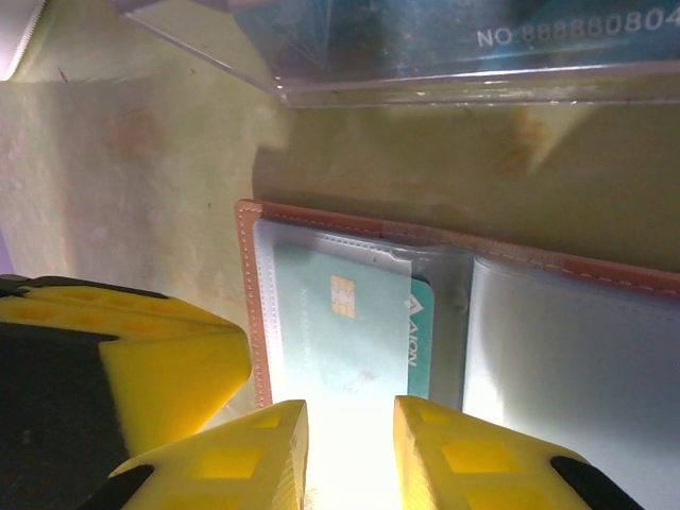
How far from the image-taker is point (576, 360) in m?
0.08

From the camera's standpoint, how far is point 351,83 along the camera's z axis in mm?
98

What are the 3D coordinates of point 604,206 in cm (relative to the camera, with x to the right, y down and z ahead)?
(4.7, -0.9, 7.5)

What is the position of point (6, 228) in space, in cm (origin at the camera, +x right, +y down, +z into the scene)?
(-34.8, -2.8, 42.4)

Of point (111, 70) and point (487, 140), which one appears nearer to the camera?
point (487, 140)

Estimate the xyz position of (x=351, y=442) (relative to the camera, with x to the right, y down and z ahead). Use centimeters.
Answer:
(0.2, 5.7, 12.6)

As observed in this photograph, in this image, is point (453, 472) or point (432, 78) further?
point (432, 78)

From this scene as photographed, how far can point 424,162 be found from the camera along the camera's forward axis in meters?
0.10

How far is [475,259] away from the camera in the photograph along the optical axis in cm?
9.0

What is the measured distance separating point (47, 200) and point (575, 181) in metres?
0.34

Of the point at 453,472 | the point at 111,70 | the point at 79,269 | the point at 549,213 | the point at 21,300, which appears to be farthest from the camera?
the point at 79,269

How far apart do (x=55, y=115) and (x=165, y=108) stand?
13.0cm

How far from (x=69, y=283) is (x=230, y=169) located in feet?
0.21

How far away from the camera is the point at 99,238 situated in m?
0.25

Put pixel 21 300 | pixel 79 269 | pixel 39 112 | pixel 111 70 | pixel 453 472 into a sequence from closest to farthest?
pixel 453 472, pixel 21 300, pixel 111 70, pixel 39 112, pixel 79 269

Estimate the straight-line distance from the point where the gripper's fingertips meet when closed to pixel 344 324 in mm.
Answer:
26

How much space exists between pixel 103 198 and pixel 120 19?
10.0 cm

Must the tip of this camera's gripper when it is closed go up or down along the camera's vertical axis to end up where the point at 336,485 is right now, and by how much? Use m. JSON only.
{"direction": "down", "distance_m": 0.042}

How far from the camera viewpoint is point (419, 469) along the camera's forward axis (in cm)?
6.5

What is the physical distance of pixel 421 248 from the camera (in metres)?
0.10

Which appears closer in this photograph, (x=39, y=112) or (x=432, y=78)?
(x=432, y=78)

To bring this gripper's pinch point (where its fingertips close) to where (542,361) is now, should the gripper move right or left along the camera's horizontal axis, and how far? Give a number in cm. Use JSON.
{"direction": "right", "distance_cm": 3.8}

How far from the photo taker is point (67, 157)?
0.819 feet

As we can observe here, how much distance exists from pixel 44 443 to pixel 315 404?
2.80 inches

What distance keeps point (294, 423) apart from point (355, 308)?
3.7 cm

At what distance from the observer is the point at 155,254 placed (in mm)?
205

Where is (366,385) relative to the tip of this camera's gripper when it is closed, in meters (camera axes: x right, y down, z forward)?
(0.005, -0.001, 0.020)
